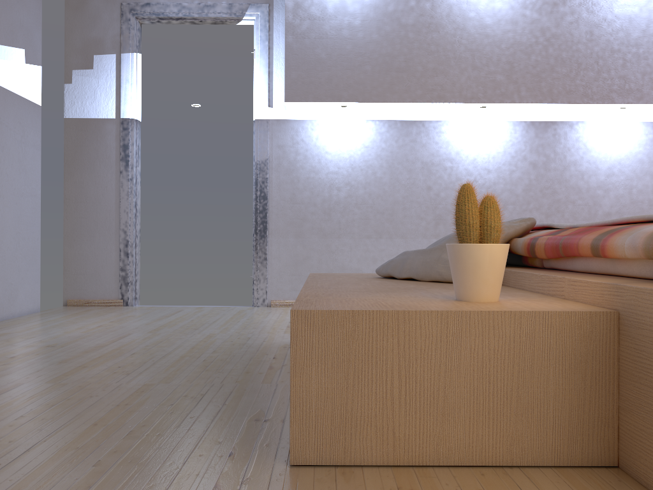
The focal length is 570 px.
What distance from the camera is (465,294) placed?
4.21 feet

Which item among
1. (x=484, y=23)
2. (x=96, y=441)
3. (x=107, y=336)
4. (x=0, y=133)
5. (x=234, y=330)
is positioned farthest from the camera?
(x=484, y=23)

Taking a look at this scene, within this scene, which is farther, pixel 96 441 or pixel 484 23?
pixel 484 23

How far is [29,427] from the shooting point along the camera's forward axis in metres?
1.33

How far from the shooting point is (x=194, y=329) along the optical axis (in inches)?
114

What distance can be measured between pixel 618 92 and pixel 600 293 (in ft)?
10.1

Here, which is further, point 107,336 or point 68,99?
point 68,99

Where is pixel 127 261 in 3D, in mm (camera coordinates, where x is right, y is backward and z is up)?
(-1381, -3931, -117)

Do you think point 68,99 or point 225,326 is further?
point 68,99

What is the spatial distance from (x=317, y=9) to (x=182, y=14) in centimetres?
97

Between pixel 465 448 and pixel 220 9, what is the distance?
3627 mm

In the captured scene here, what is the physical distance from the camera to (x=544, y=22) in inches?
147

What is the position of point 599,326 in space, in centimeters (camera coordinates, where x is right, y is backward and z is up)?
(53, -111, -16)

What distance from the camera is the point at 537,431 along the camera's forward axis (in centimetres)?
110

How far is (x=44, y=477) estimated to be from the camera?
41.1 inches

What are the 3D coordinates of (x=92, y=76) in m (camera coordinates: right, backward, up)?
(-1.63, -3.94, 1.17)

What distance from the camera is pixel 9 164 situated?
3.24m

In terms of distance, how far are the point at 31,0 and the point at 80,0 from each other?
1.70 ft

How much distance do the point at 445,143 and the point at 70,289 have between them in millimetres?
2803

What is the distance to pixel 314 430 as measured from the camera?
1103 millimetres

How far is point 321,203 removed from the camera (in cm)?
395

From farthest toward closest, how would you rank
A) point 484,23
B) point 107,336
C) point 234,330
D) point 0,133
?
1. point 484,23
2. point 0,133
3. point 234,330
4. point 107,336

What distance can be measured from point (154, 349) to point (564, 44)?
3.20 m
